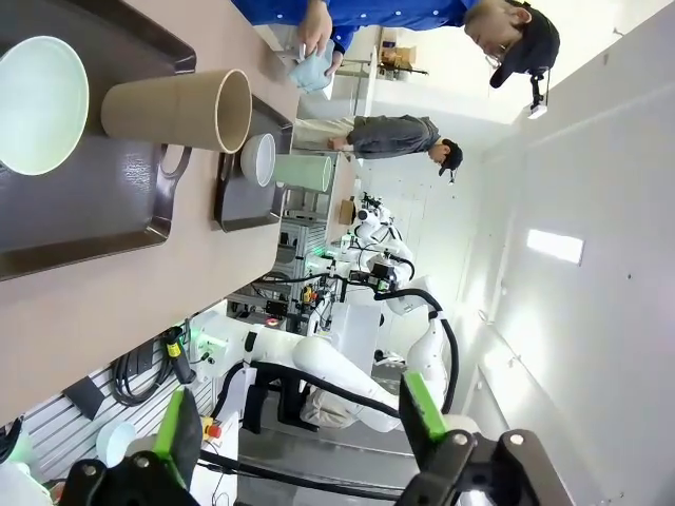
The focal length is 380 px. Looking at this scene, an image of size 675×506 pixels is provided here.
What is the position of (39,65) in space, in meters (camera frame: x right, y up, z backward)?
(-0.236, 0.160, -0.218)

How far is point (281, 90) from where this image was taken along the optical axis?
0.96 m

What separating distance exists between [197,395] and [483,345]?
340.9 centimetres

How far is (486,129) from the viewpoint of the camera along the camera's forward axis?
392.3 cm

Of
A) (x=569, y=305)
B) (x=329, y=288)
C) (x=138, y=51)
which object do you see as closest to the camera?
(x=138, y=51)

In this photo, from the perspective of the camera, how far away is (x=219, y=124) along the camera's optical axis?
15.85 inches

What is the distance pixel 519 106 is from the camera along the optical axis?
11.759 feet

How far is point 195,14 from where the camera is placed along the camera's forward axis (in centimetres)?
48.3

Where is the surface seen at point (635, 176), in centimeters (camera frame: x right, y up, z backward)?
(171.3, 47.3, -161.4)

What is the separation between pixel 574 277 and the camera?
2251mm

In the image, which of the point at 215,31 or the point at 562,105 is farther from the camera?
the point at 562,105

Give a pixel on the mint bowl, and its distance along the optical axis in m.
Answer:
(37,103), 0.236 m

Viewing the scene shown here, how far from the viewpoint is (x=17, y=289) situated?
28.8 centimetres

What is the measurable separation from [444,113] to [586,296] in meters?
2.63

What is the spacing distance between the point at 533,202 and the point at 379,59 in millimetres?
2247

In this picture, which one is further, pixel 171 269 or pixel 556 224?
pixel 556 224

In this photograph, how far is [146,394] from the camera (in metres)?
0.79

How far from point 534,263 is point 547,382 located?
3.542 ft
